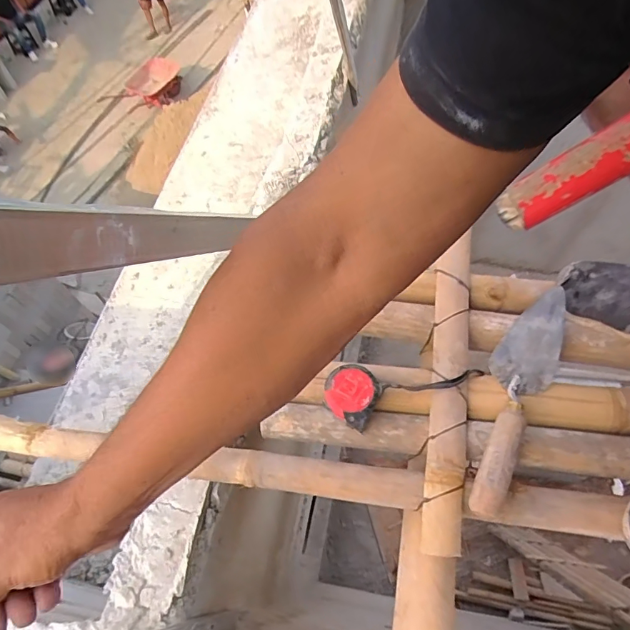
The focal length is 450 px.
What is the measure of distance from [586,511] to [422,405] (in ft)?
0.671

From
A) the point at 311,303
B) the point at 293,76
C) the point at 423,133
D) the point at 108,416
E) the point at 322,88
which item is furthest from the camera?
the point at 293,76

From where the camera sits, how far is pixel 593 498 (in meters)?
0.499

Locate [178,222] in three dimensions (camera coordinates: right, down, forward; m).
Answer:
(-0.093, -0.063, 0.311)

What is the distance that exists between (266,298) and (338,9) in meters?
0.789

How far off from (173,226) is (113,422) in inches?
44.99

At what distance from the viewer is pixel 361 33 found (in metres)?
1.283

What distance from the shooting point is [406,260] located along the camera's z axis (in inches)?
10.41

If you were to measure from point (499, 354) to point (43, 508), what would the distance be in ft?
1.613

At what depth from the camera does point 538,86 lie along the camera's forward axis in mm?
193

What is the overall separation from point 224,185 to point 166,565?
4.619 ft

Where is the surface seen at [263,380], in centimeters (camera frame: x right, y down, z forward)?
(-3.5, 4.4, 30.5)

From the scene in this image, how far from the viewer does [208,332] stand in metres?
0.295

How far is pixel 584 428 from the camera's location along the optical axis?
547mm

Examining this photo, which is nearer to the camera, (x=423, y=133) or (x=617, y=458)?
(x=423, y=133)

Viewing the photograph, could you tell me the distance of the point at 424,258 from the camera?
0.883 feet

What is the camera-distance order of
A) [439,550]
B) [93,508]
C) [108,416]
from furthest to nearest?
[108,416]
[439,550]
[93,508]

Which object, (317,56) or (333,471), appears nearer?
(333,471)

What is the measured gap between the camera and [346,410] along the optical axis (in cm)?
52.9

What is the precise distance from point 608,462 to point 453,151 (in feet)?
1.553

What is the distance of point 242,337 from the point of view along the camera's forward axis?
28.9 cm

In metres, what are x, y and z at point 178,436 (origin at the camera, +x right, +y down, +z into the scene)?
(-0.093, 0.083, 0.310)

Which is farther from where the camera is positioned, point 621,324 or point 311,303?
point 621,324
